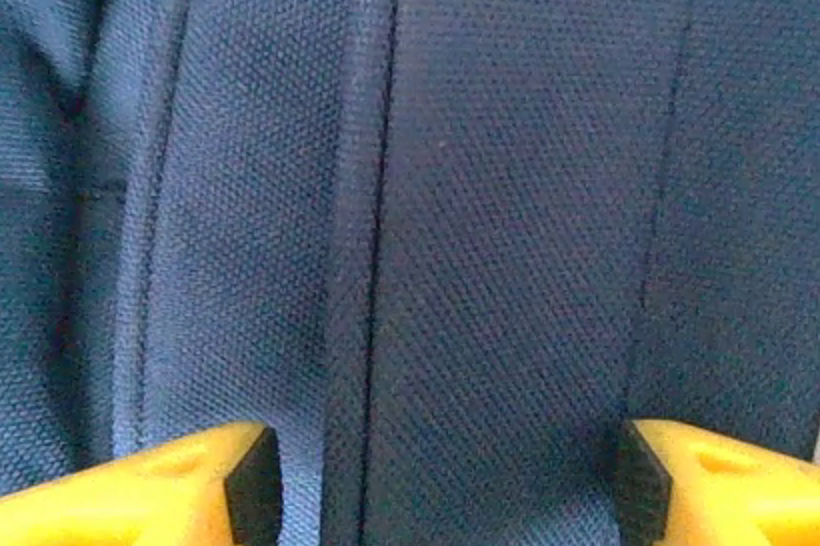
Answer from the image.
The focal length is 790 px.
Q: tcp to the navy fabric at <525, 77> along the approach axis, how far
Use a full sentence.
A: Along the tool axis, the navy fabric at <525, 77> sits beyond the tool tip by 1.0 cm.
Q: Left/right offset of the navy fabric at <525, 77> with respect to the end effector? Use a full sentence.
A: The arm's lateral step to align the jaws with the navy fabric at <525, 77> is 0.8 cm to the right.
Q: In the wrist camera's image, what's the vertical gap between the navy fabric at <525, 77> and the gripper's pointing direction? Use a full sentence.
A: The TCP, moving up or down in the tool frame to center on the navy fabric at <525, 77>, needs to go 4.5 cm up.
